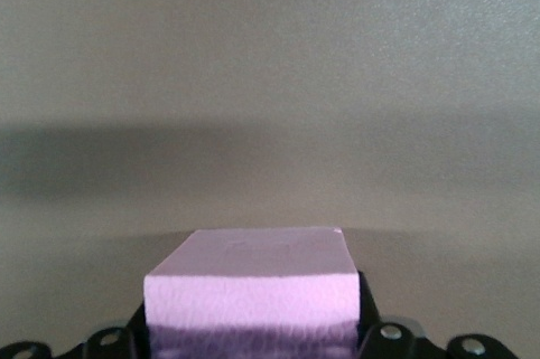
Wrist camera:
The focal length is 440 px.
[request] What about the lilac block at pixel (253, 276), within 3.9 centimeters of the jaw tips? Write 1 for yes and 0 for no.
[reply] 0
